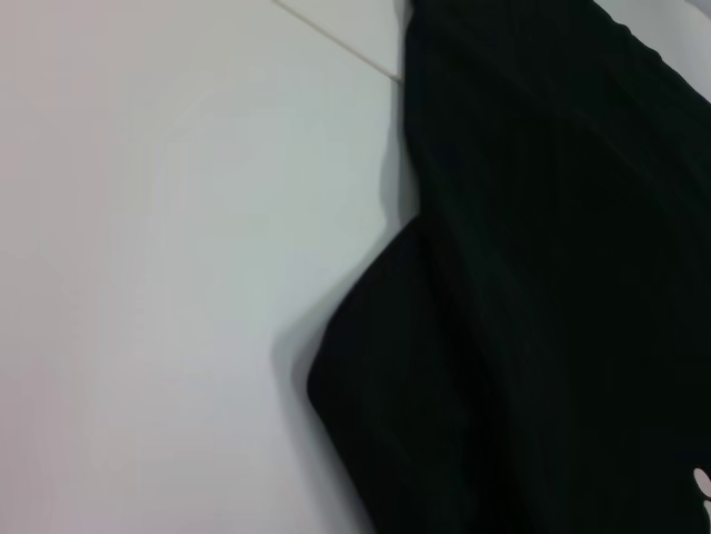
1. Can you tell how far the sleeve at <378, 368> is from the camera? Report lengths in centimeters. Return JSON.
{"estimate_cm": 22.5}
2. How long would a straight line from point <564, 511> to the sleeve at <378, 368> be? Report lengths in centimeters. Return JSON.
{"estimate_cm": 8.7}
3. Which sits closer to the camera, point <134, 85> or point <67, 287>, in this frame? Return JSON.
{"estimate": "point <67, 287>"}
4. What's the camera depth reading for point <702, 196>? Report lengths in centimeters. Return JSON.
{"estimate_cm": 50.1}
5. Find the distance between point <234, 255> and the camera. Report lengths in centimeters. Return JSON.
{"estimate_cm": 21.6}
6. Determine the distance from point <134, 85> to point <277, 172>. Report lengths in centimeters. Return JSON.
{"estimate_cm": 5.6}
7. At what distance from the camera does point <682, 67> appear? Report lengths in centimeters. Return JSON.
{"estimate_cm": 66.8}
